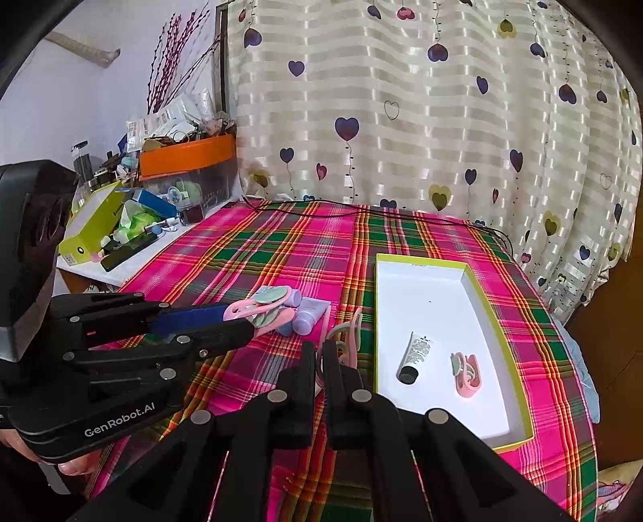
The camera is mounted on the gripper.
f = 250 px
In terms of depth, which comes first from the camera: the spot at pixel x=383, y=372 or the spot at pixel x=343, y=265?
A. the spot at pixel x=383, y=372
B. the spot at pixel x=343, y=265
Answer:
A
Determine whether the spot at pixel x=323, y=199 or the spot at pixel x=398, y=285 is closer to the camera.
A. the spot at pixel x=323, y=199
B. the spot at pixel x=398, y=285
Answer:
B
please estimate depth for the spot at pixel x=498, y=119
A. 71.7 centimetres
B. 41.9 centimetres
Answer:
B
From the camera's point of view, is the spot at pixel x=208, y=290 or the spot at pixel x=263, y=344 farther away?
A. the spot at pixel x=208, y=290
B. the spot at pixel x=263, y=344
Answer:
A
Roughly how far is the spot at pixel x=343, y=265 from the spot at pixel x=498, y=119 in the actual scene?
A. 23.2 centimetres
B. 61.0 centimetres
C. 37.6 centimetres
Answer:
B
